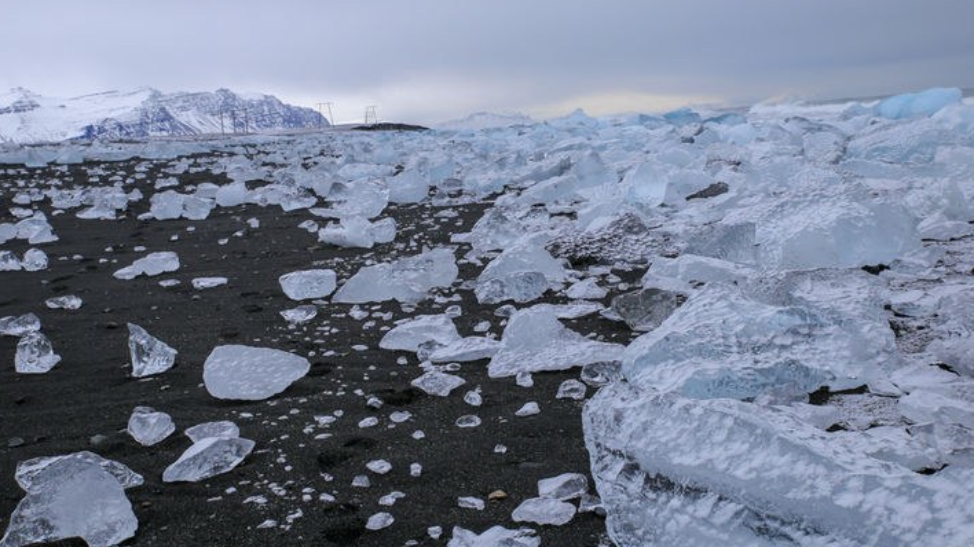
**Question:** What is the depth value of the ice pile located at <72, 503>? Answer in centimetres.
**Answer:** roughly 176.8 centimetres

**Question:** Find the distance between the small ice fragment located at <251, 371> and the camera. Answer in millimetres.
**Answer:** roughly 2532 millimetres

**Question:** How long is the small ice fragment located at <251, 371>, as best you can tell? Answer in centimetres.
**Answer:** roughly 38.1 centimetres

